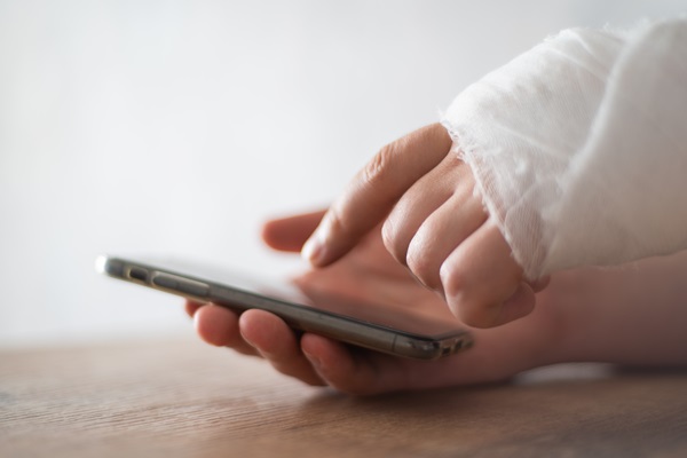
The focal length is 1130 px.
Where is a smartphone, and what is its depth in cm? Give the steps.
Location: (302, 307)
Edges: (96, 262), (471, 345)
Apparent size = √((471 − 96)² + (345 − 262)²) = 384 px
Physical size ≈ 13.4 cm
Depth = focal length × physical size ÷ apparent size = 1130 × 13.4 ÷ 384 = 39.4 cm
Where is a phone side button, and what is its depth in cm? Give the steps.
Location: (180, 284)
Edges: (152, 277), (208, 291)
Apparent size = √((208 − 152)² + (291 − 277)²) = 58 px
Physical size ≈ 2.0 cm
Depth = focal length × physical size ÷ apparent size = 1130 × 2.0 ÷ 58 = 39.0 cm
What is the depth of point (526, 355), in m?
0.44
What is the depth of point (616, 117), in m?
0.33
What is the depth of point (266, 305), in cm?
39.0
